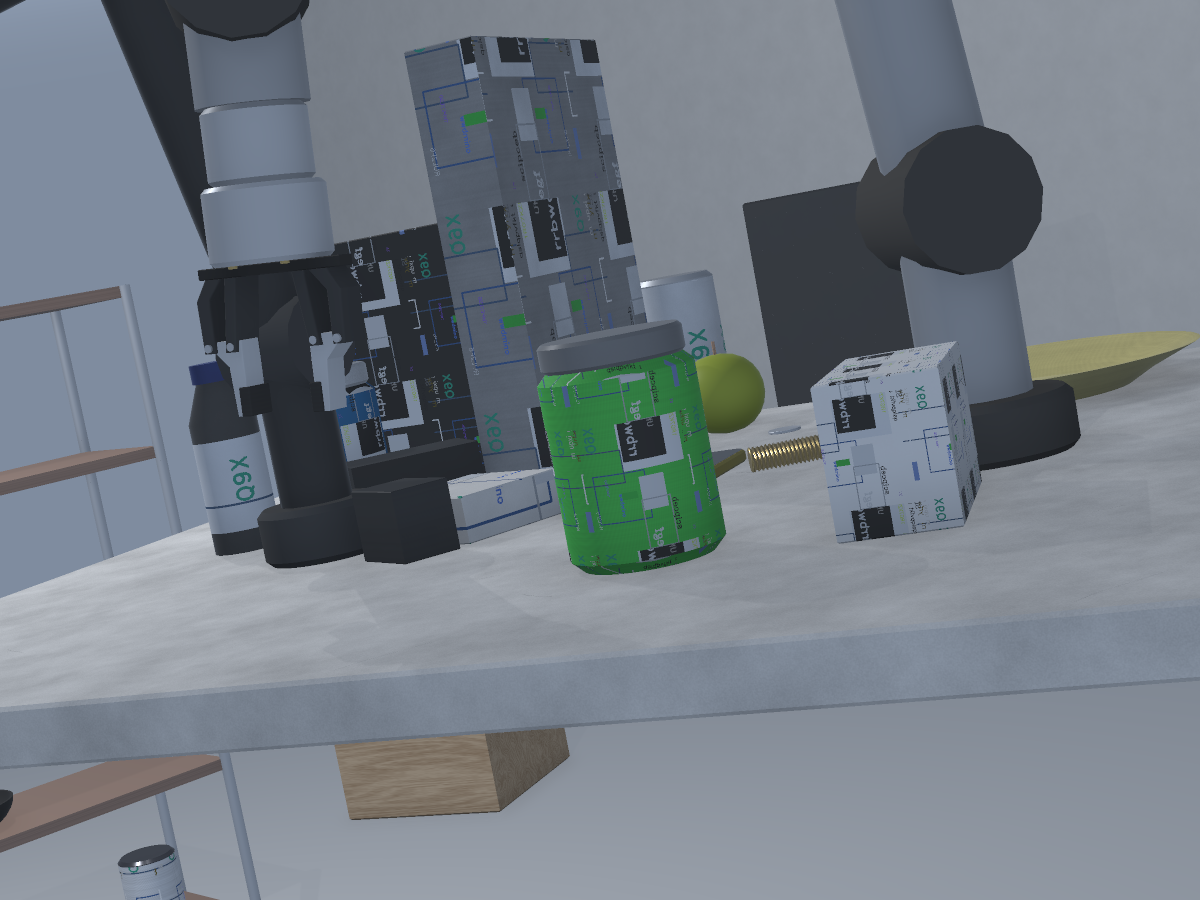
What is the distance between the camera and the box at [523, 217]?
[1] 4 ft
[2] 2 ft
1
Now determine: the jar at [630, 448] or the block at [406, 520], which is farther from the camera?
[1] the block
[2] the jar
1
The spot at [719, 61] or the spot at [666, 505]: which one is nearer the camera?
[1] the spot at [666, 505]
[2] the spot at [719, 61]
1
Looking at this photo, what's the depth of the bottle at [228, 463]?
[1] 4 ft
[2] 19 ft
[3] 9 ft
1
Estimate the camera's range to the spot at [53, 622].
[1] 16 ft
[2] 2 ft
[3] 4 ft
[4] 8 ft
3
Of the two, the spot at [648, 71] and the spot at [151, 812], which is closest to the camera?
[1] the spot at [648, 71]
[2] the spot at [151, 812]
2
